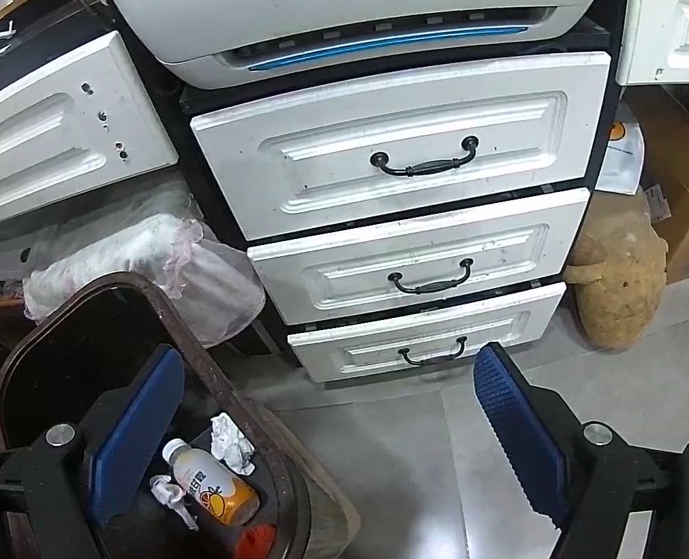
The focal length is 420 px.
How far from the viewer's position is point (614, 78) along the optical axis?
347 millimetres

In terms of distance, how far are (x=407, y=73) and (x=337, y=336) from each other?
15.47 inches

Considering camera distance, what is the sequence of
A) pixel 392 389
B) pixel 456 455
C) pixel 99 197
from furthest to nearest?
pixel 392 389
pixel 456 455
pixel 99 197

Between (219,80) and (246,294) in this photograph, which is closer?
(219,80)

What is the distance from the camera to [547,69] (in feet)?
1.081

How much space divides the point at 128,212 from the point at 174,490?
36.6 centimetres

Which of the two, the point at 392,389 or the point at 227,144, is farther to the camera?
the point at 392,389

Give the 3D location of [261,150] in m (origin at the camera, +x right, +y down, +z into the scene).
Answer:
(-0.080, -0.123, 0.383)

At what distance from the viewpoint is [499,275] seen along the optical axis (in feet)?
1.852

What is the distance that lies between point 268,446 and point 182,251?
0.926 ft

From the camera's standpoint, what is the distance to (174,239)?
440 mm

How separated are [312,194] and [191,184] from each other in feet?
0.465

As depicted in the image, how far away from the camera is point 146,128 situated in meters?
0.337

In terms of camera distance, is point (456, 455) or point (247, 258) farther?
point (456, 455)

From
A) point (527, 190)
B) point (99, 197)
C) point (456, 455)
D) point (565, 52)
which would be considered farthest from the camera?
point (456, 455)

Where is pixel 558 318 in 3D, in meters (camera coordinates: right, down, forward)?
(0.442, 0.089, 0.788)

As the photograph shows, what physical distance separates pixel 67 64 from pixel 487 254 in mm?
519

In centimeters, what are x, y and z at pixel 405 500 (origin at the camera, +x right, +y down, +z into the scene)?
(10.7, 38.7, 65.6)

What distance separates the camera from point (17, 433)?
0.274 m

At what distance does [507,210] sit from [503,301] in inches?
6.91

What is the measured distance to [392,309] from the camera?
0.611 meters

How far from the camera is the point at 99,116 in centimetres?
31.6

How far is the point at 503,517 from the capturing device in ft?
1.977
